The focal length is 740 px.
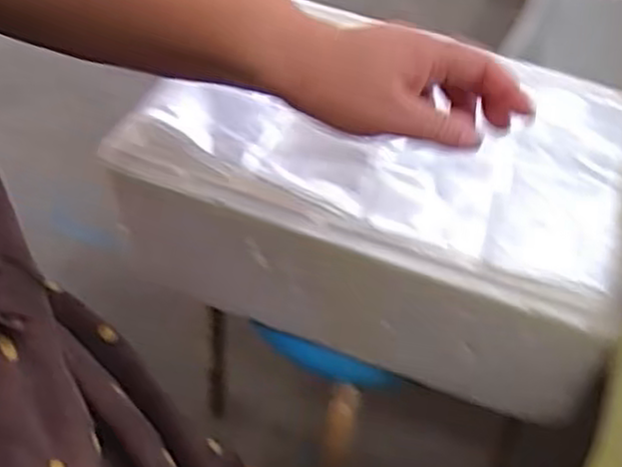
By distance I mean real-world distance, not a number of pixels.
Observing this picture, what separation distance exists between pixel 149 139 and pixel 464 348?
0.939 feet

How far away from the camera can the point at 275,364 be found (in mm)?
1099

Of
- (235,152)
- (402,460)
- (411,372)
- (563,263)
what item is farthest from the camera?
(402,460)

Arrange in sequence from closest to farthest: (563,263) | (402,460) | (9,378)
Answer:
(9,378) < (563,263) < (402,460)

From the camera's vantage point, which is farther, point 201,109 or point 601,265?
point 201,109

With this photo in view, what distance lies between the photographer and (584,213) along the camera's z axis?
21.01 inches

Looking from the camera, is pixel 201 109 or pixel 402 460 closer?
pixel 201 109

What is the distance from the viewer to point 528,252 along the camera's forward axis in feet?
1.667

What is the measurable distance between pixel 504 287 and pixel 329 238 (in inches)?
5.10

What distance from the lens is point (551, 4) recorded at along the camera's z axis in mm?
1484

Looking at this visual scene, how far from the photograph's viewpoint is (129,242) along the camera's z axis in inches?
25.77

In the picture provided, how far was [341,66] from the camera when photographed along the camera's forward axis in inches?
15.87

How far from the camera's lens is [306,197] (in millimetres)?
547

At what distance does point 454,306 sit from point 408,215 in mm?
74

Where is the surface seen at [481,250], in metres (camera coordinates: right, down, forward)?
(0.121, 0.012, 0.515)

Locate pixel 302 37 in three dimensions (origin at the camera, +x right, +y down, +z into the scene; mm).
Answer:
(-5, -107, 400)

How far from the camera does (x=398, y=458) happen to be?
41.97 inches

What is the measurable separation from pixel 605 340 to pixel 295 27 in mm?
295

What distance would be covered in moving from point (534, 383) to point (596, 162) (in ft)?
0.590

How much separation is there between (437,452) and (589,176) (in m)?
0.606

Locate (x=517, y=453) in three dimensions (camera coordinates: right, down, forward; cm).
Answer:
(28.3, 29.9, 100.5)

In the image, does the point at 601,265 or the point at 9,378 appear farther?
the point at 601,265

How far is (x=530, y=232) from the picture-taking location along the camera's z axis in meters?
0.522
